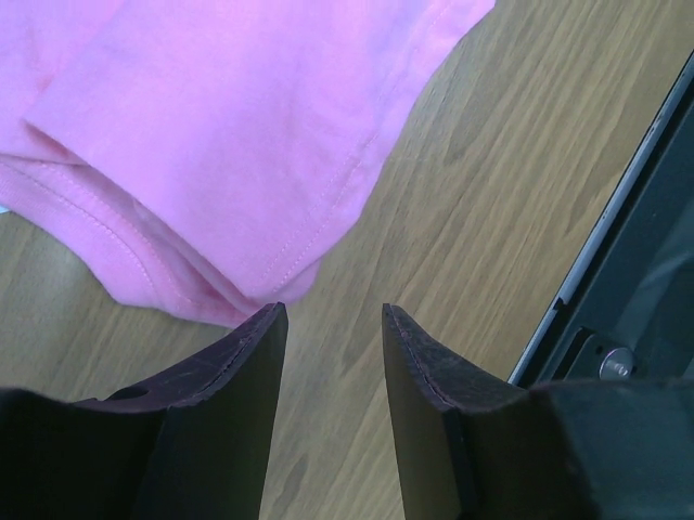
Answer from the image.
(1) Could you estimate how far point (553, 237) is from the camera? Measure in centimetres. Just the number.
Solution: 25.0
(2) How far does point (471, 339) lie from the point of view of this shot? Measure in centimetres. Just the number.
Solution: 24.7
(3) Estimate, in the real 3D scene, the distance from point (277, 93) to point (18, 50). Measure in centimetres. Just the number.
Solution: 9.2
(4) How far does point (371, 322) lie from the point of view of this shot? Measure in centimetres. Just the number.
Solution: 22.3
